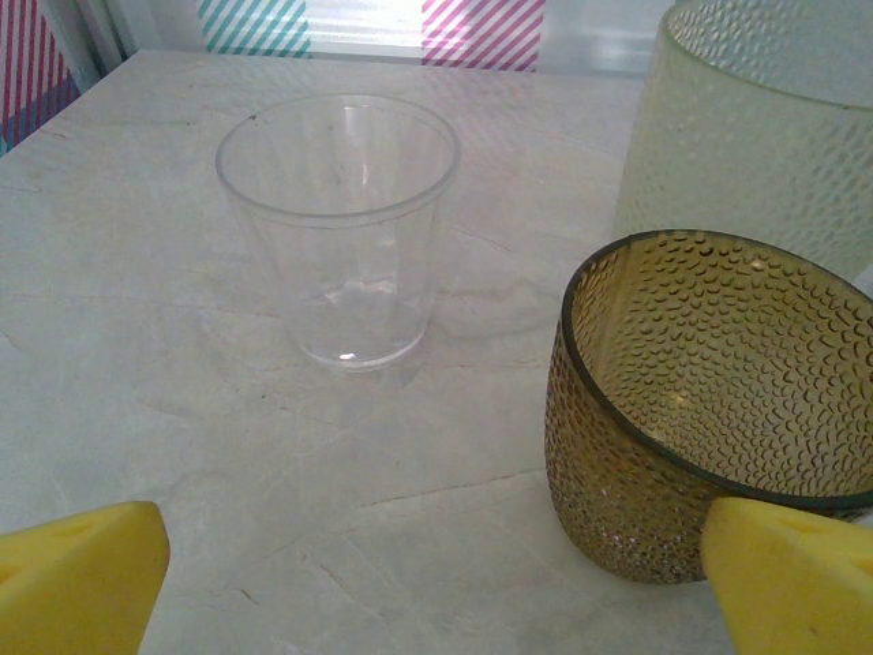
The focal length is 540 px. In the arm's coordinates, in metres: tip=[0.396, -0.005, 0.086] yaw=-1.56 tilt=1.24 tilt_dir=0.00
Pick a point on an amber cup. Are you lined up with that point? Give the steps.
Amber cup: pixel (723, 396)
Going straight down, the gripper lands at: (424, 644)
Error right in the picture ≈ 0.083 m
Error up in the picture ≈ 0.051 m
Picture right, in the arm's axes = (cos(yaw), sin(yaw)) = (cos(-1.56), sin(-1.56)) = (0.011, -1.000)
Picture up, in the arm's axes = (-sin(yaw), cos(yaw)) = (1.000, 0.011)
Move = error right × picture right + error up × picture up = 0.083 × (0.011, -1.000) + 0.051 × (1.000, 0.011) = (0.052, -0.082) m
New position = tip + move = (0.396, -0.005) + (0.052, -0.082) = (0.448, -0.087) m
Length of the move = √(0.052² + (-0.082)²) = 0.097 m
Lined up (within 0.02 m)? 0.097 ≥ 0.02, so no
